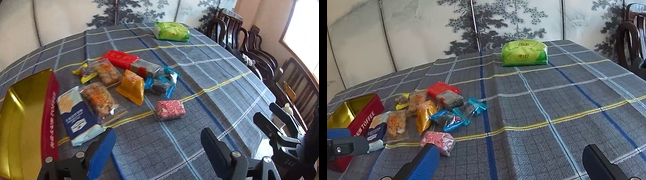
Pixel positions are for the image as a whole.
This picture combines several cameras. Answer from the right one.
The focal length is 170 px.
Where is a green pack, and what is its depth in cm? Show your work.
Pixel: (525, 53)
Opposite edges: (501, 54), (547, 51)
Apparent size = sqrt((547 - 501)^2 + (54 - 51)^2) = 46 px
Real size ≈ 13.6 cm
Depth = focal length * real size / apparent size = 170 * 13.6 / 46 = 50.3 cm
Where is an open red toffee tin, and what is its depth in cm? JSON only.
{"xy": [367, 113], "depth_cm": 30.0}
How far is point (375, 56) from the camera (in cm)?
72.7
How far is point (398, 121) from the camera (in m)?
0.29
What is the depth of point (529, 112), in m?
0.30
